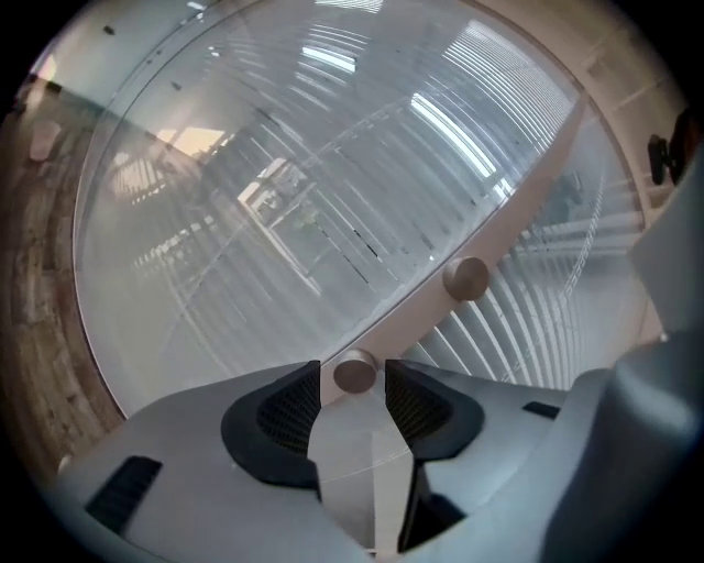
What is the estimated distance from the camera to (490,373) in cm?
14.5

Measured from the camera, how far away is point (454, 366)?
144mm

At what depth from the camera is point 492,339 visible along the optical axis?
0.144 m
